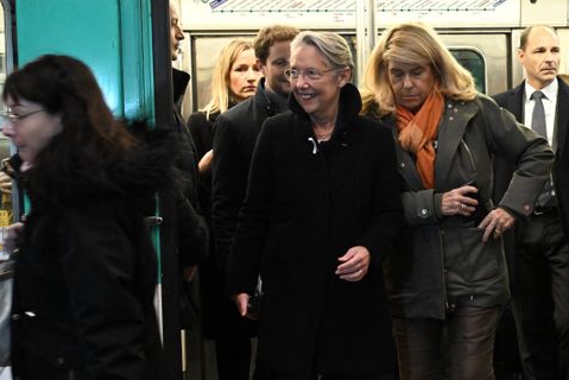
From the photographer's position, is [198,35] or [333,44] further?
[198,35]

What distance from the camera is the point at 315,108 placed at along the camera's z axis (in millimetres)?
4083

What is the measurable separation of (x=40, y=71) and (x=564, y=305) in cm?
359

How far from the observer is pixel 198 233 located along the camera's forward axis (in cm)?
418

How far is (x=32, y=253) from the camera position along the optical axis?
2.67 meters

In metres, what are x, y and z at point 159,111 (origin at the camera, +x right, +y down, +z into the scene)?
(-0.46, -0.29, 4.00)

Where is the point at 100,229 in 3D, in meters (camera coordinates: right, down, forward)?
(-0.44, 0.10, 2.61)

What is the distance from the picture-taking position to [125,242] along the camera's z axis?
8.69 ft

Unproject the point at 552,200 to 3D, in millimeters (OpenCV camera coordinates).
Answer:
(1401, 53, 5659)

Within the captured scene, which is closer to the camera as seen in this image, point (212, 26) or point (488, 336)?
point (488, 336)

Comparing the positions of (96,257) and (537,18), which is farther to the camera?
(537,18)

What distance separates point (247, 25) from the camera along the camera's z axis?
254 inches

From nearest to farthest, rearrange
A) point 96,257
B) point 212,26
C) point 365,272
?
point 96,257, point 365,272, point 212,26

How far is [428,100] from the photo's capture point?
446 cm

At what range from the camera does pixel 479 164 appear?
443 cm

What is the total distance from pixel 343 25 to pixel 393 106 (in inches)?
81.9

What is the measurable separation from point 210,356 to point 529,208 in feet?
8.23

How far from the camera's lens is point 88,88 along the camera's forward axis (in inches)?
107

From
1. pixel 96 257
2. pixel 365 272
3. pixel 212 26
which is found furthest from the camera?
pixel 212 26

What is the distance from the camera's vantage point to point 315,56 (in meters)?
4.07

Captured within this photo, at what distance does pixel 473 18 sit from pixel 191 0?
5.69 feet

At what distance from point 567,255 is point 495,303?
133 centimetres

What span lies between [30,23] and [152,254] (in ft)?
4.83
